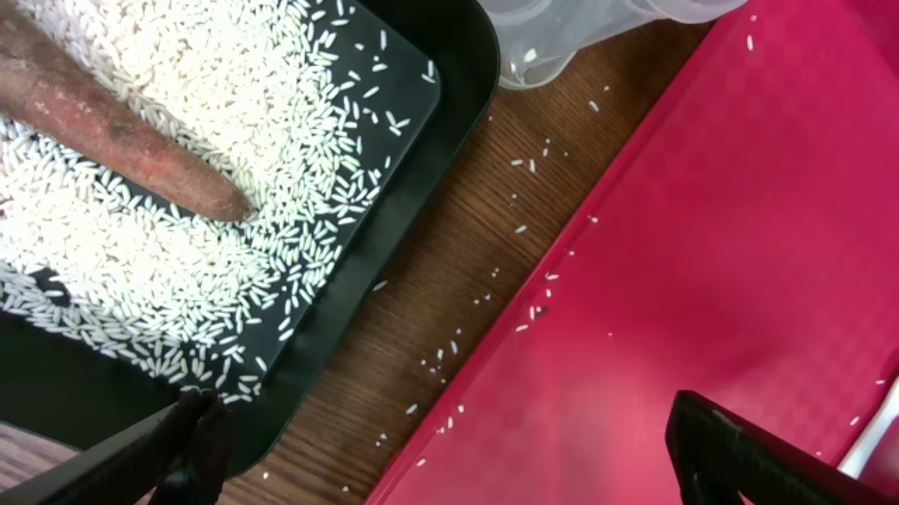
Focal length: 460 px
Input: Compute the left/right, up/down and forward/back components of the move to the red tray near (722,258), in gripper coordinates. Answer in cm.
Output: Right: 14.6 cm, down: 3.7 cm, forward: 14.7 cm
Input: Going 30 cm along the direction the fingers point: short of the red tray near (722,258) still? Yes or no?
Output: No
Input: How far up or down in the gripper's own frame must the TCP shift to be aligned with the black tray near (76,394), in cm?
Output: Down: 3.9 cm
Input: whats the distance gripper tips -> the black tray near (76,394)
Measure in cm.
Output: 14.1 cm
